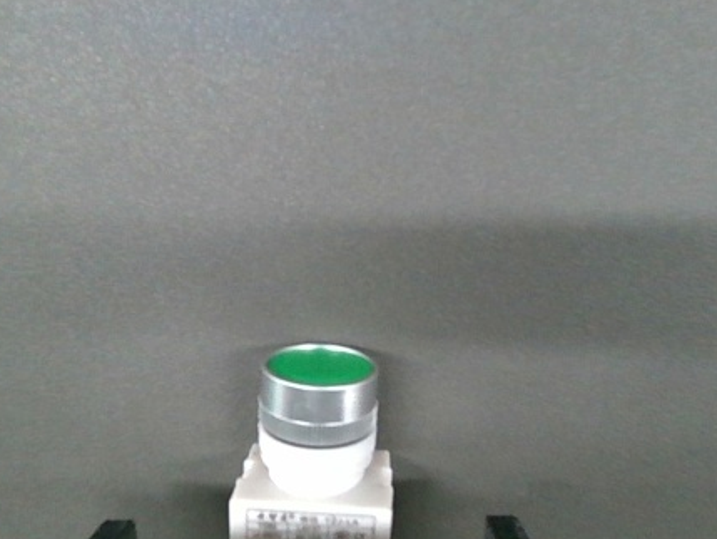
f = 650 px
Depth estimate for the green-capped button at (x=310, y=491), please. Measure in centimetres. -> The green-capped button at (x=310, y=491) sits about 14.5 centimetres away.
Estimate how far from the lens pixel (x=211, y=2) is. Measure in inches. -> 5.8 inches, roughly.
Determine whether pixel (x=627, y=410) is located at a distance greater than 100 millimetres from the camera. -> yes
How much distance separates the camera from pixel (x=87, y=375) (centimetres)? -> About 16.6 centimetres.
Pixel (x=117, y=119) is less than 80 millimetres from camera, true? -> no
